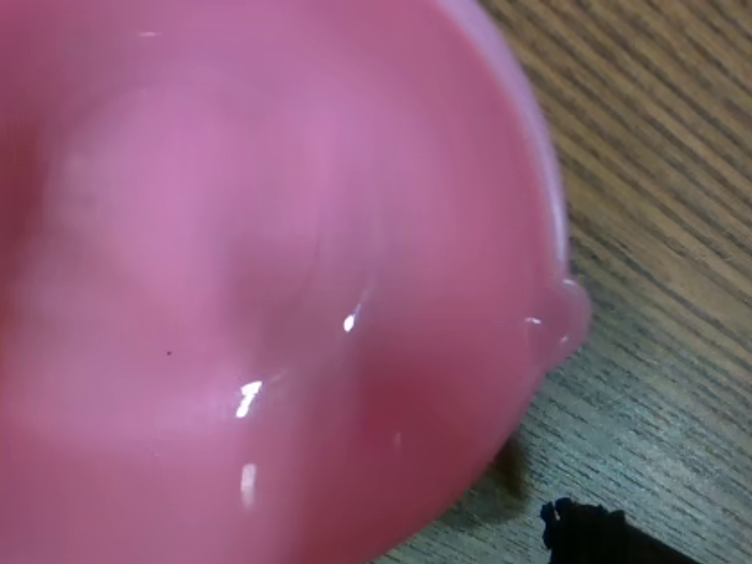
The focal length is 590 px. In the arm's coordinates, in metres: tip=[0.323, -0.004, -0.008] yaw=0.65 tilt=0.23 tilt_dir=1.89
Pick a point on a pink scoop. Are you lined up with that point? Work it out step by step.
Pink scoop: at (153, 308)
Spot straight below the gripper: (283, 510)
Error right in the image ≈ -0.019 m
Error up in the image ≈ 0.037 m
Image right, in the arm's axes = (cos(yaw), sin(yaw)) = (cos(0.65), sin(0.65)) = (0.796, 0.605)
Image up, in the arm's axes = (-sin(yaw), cos(yaw)) = (-0.605, 0.796)
Move = error right × image right + error up × image up = -0.019 × (0.796, 0.605) + 0.037 × (-0.605, 0.796) = (-0.038, 0.018) m
Target = tip + move = (0.323, -0.004) + (-0.038, 0.018) = (0.285, 0.014) m
Distance to move = √((-0.038)² + 0.018²) = 0.042 m
Lined up (within 0.02 m)? 0.042 ≥ 0.02, so no
